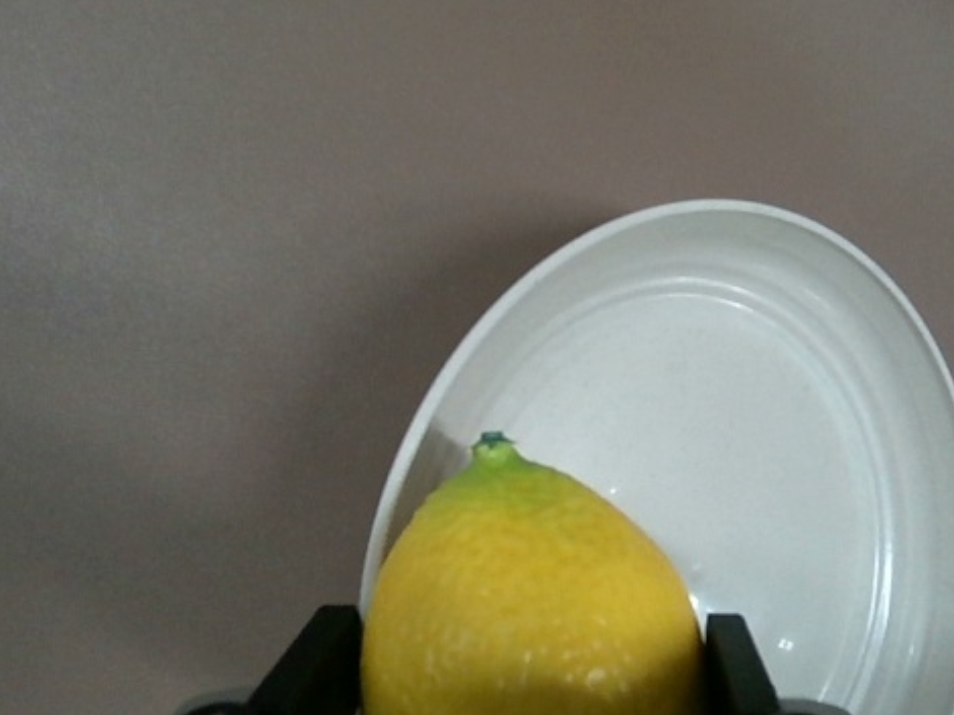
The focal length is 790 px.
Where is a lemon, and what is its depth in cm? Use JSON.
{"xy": [536, 655], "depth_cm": 12.7}
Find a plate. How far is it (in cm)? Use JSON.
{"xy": [796, 399], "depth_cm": 23.1}
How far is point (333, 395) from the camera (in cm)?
21.8
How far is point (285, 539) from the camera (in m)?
0.213
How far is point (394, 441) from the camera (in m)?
0.222
